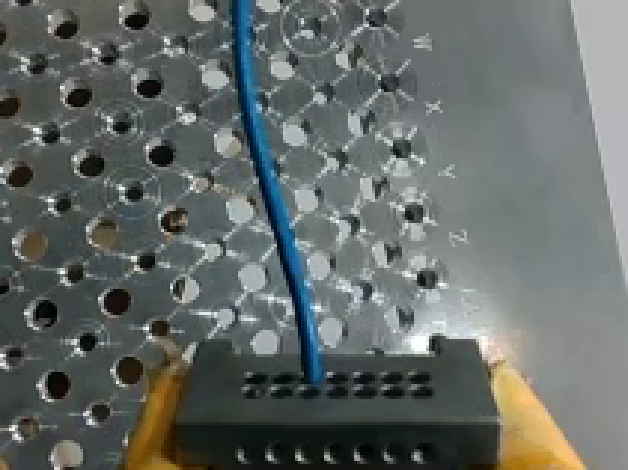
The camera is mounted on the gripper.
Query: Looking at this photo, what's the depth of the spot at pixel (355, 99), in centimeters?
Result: 26.9 centimeters
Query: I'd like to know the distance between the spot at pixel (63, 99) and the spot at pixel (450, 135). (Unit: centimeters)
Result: 11.4 centimeters
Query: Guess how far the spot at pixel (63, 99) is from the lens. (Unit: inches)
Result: 10.2 inches
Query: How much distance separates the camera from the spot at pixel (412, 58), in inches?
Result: 10.8 inches
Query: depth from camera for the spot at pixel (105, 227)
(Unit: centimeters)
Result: 25.7 centimeters
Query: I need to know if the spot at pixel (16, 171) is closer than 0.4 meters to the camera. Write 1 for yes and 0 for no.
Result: 1
